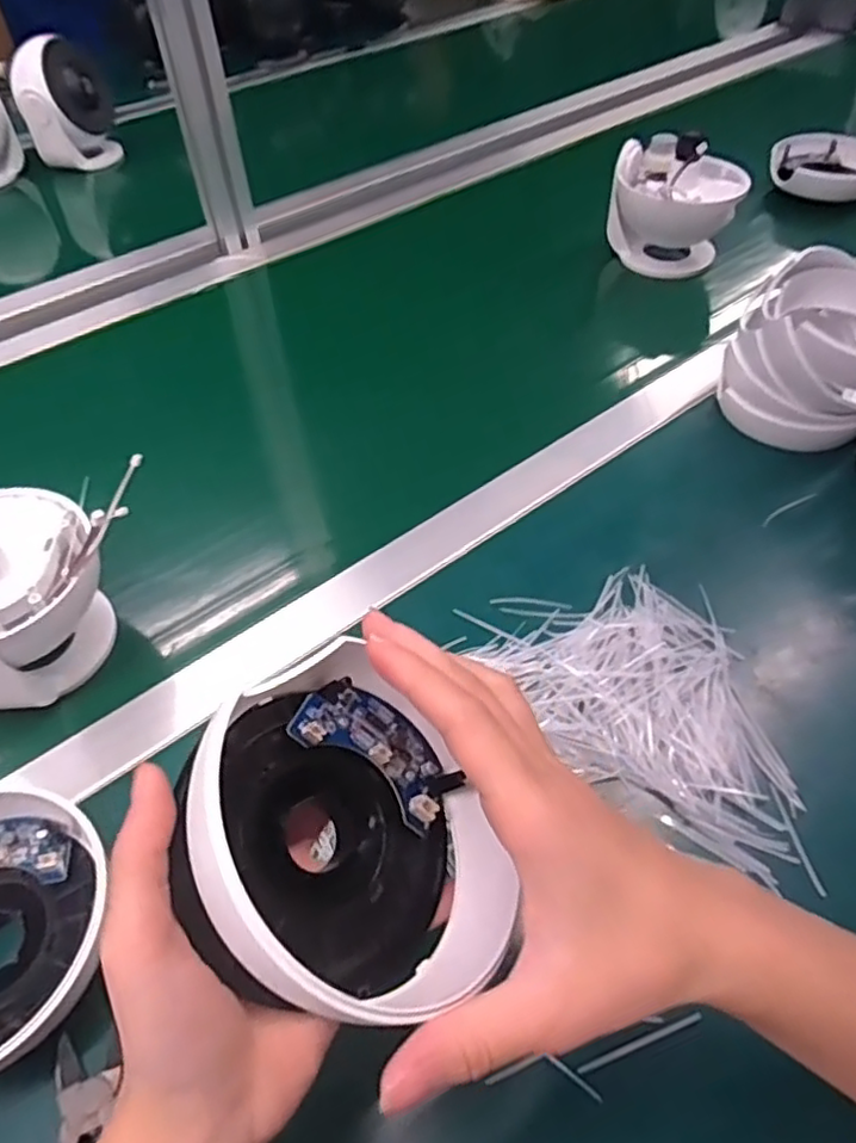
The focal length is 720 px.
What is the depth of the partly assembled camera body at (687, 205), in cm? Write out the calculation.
Edges: (671, 132), (671, 279)
Real size ≈ 13.9 cm
Size in the image = 279 - 132 = 147 px
Distance from the camera = focal length × real size / size in the image = 720 × 13.9 / 147 = 68.1 cm
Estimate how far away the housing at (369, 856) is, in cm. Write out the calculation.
Edges: (238, 694), (419, 1022)
Real size ≈ 12.4 cm
Size in the image = √((419 - 238)² + (1022 - 694)²) = 375 px
Distance from the camera = focal length × real size / size in the image = 720 × 12.4 / 375 = 23.8 cm
